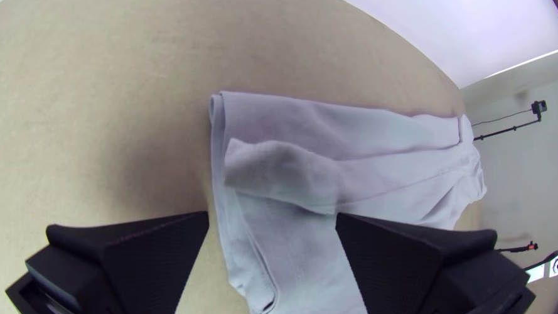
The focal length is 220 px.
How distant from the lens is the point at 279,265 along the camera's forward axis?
0.372 feet

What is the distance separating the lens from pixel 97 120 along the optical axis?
9.0 centimetres

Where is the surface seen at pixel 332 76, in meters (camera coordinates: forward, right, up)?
(0.187, 0.049, 0.074)

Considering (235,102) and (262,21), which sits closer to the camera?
(235,102)

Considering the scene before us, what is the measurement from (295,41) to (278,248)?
6.49 inches

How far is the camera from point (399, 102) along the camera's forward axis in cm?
24.9

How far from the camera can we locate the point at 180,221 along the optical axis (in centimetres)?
7.5

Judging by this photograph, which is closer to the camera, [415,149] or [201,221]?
[201,221]

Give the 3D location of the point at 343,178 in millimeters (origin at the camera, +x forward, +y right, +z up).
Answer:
(144, 44, -14)

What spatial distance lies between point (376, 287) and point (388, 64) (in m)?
0.287

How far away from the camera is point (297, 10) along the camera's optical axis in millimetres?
186

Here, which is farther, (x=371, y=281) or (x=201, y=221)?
(x=201, y=221)

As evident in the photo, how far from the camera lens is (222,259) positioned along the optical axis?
111 mm

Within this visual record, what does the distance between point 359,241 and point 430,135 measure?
22.2cm

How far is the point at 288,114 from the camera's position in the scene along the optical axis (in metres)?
0.134

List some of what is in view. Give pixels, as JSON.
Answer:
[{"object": "shirt", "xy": [286, 171]}]

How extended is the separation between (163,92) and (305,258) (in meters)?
0.134

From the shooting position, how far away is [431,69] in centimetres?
39.2
